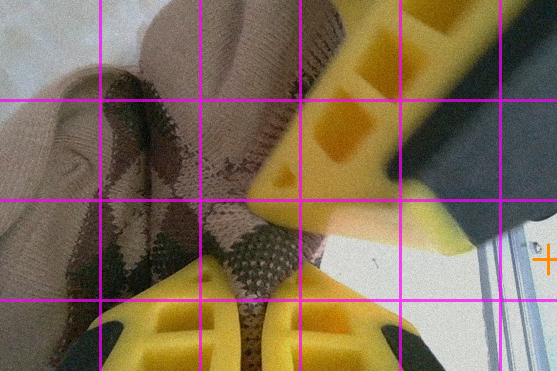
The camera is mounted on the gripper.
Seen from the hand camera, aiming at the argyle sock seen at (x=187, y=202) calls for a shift up.
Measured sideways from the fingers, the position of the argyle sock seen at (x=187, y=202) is 0.015 m left.
